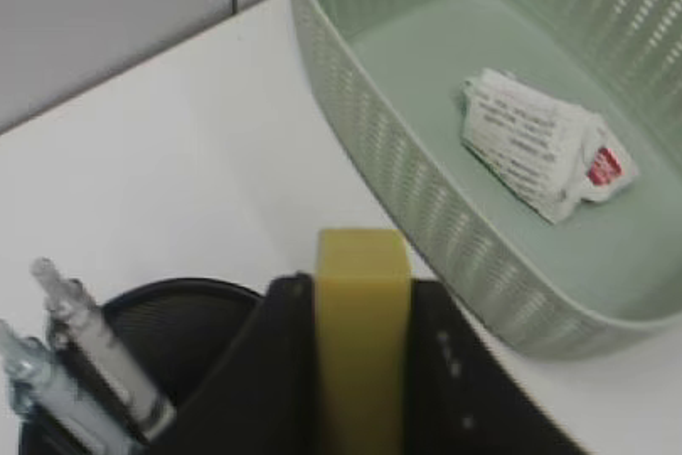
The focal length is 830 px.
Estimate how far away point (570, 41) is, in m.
0.415
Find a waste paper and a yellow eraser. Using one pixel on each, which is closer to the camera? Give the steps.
Waste paper: pixel (544, 144), depth ≈ 35.5 cm
Yellow eraser: pixel (359, 369), depth ≈ 10.5 cm
Comparison: 10.5 < 35.5
Answer: yellow eraser
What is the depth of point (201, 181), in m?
0.369
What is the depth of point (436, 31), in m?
0.421
